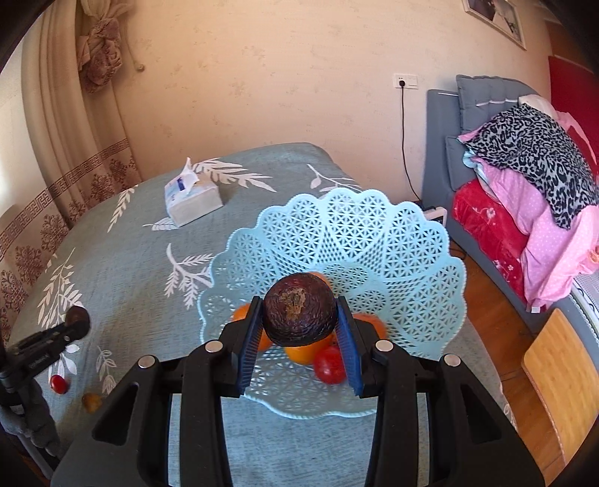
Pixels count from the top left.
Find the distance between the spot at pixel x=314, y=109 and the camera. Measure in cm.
Close to 102.2 centimetres.
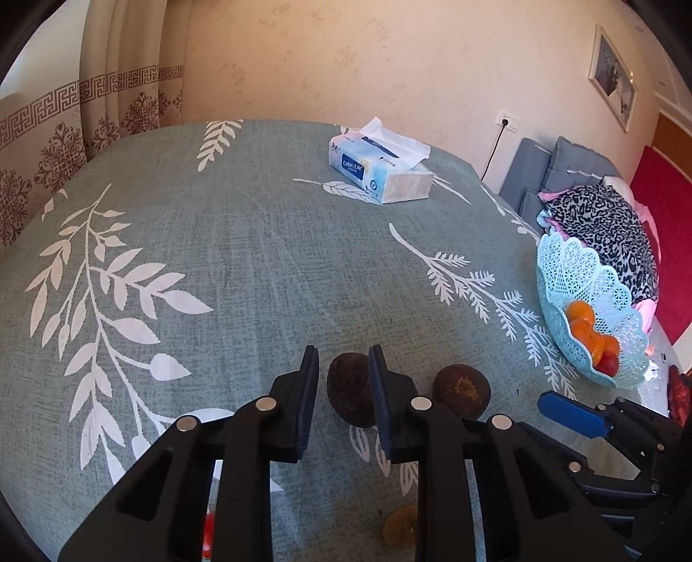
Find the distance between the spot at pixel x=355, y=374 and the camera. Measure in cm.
Close to 12.9 centimetres.
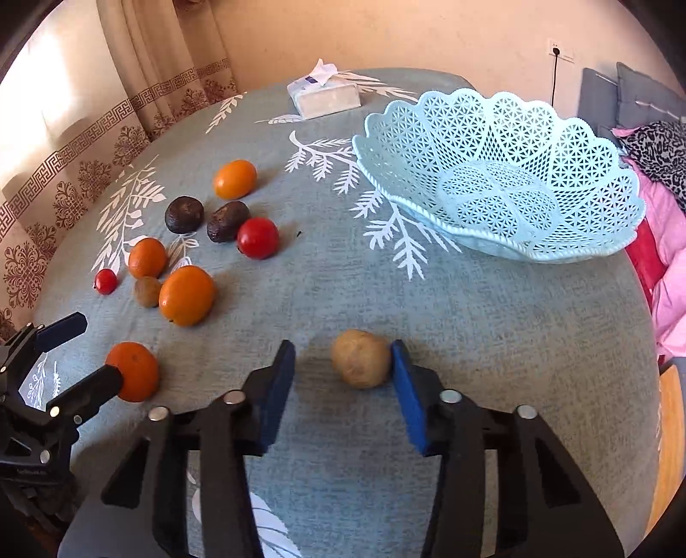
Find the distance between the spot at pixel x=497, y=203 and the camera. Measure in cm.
Close to 16.6 centimetres.
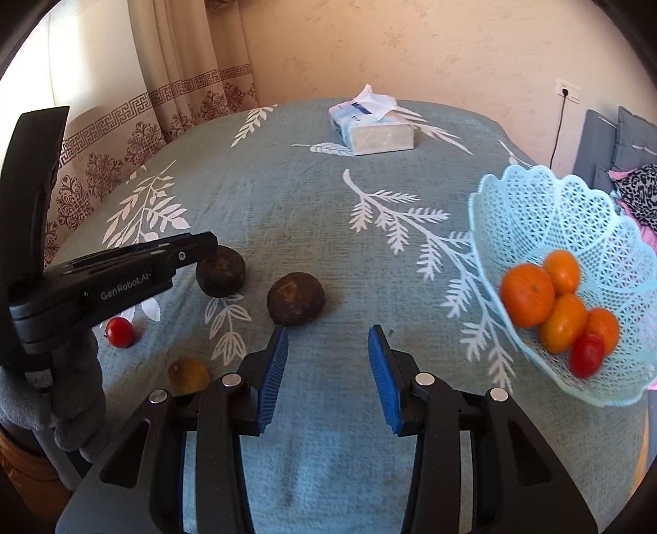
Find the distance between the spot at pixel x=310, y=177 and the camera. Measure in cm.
Close to 28.4 centimetres.
